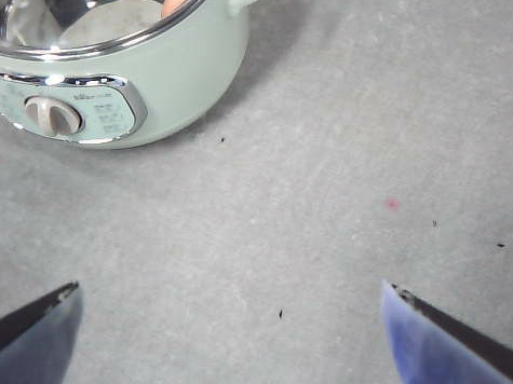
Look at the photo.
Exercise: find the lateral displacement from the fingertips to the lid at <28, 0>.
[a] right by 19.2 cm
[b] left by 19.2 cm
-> b
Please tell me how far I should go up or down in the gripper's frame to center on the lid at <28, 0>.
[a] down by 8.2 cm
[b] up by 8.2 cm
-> b
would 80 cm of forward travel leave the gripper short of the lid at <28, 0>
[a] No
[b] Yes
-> a
